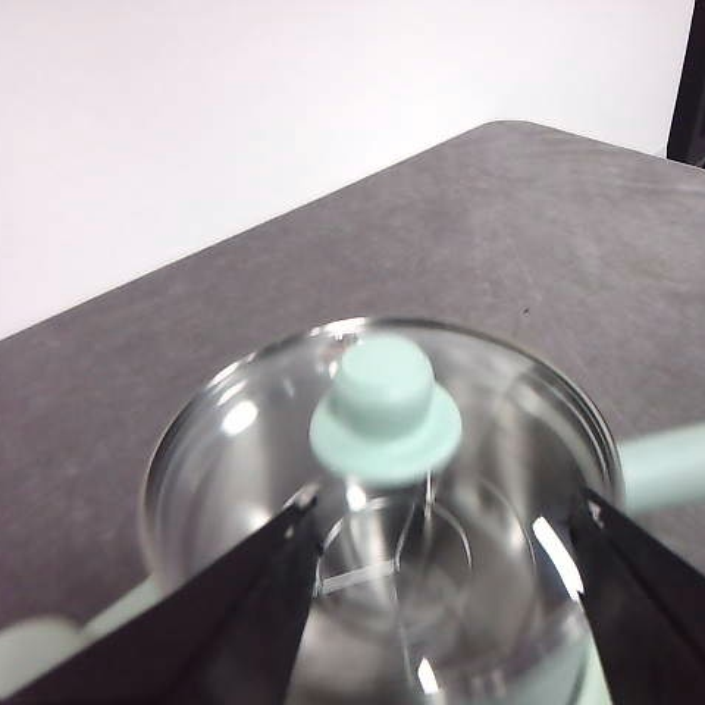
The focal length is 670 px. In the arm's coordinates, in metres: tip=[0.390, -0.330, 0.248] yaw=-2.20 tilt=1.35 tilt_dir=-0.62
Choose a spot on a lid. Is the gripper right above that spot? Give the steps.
Lid: pixel (447, 579)
Spot straight below the gripper: (460, 693)
Error right in the picture ≈ -0.005 m
Error up in the picture ≈ 0.077 m
Picture right, in the arm's axes = (cos(yaw), sin(yaw)) = (cos(-2.20), sin(-2.20)) = (-0.589, -0.808)
Picture up, in the arm's axes = (-sin(yaw), cos(yaw)) = (0.808, -0.589)
Move = error right × picture right + error up × picture up = -0.005 × (-0.589, -0.808) + 0.077 × (0.808, -0.589) = (0.065, -0.041) m
Target = tip + move = (0.390, -0.330) + (0.065, -0.041) = (0.455, -0.371) m
Distance to move = √(0.065² + (-0.041)²) = 0.077 m
Lined up (within 0.02 m)? 0.077 ≥ 0.02, so no
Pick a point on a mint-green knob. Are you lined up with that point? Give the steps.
Mint-green knob: pixel (385, 426)
Spot straight below the gripper: (460, 693)
Error right in the picture ≈ -0.020 m
Error up in the picture ≈ 0.062 m
Picture right, in the arm's axes = (cos(yaw), sin(yaw)) = (cos(-2.20), sin(-2.20)) = (-0.589, -0.808)
Picture up, in the arm's axes = (-sin(yaw), cos(yaw)) = (0.808, -0.589)
Move = error right × picture right + error up × picture up = -0.020 × (-0.589, -0.808) + 0.062 × (0.808, -0.589) = (0.062, -0.020) m
Target = tip + move = (0.390, -0.330) + (0.062, -0.020) = (0.452, -0.350) m
Distance to move = √(0.062² + (-0.020)²) = 0.065 m
Lined up (within 0.02 m)? 0.065 ≥ 0.02, so no
